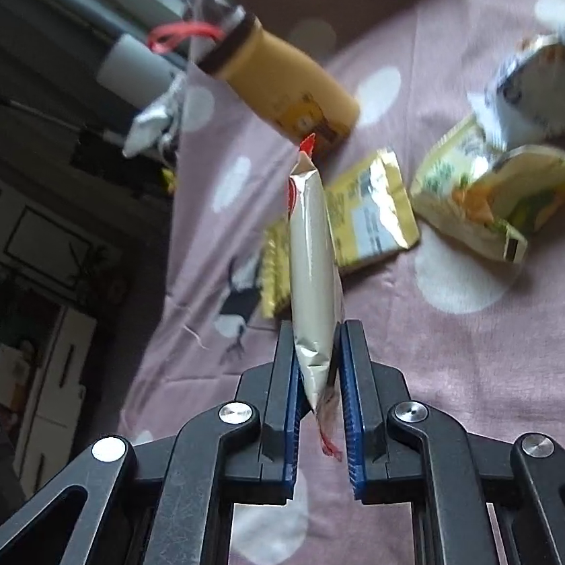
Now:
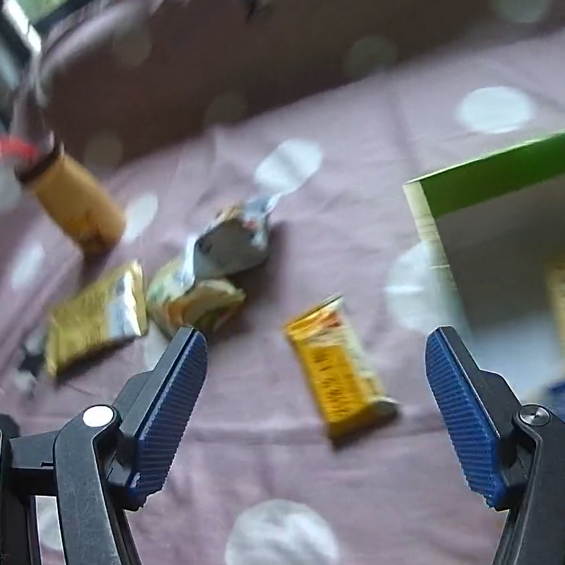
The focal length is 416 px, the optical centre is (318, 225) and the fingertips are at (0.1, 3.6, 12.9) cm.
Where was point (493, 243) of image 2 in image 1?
out of view
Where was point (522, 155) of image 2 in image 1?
out of view
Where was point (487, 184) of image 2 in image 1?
out of view
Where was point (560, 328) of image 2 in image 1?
out of view
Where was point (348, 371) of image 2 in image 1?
out of view
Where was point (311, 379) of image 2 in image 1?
out of view
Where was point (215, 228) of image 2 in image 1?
[526, 63]
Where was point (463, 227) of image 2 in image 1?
out of view
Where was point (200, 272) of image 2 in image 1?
[513, 134]
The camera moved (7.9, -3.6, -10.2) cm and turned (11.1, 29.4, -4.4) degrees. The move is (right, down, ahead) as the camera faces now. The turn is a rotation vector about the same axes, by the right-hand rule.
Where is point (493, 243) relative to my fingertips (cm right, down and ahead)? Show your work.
Same point in image 1: out of view, so can't triangulate
Estimated depth ≈ 25.2 cm
Right of the camera ≈ 11.3 cm
Down from the camera ≈ 1.2 cm
Offset = (right, down, depth) - fingertips = (11.3, 1.2, 25.2) - (0.1, 3.6, 12.9) = (11.2, -2.4, 12.3) cm
Between the fingers? no
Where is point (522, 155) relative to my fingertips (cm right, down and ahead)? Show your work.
Same point in image 1: out of view, so can't triangulate
Estimated depth ≈ 21.3 cm
Right of the camera ≈ 11.6 cm
Down from the camera ≈ -3.9 cm
Offset = (right, down, depth) - fingertips = (11.6, -3.9, 21.3) - (0.1, 3.6, 12.9) = (11.5, -7.5, 8.4) cm
Between the fingers? no
